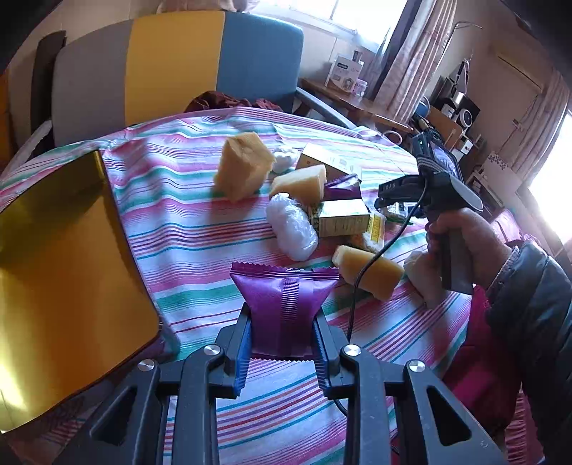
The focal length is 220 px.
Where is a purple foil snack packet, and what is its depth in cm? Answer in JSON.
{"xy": [282, 308], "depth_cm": 10.0}
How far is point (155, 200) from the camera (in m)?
0.23
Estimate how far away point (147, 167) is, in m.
0.25
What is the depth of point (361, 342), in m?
0.19
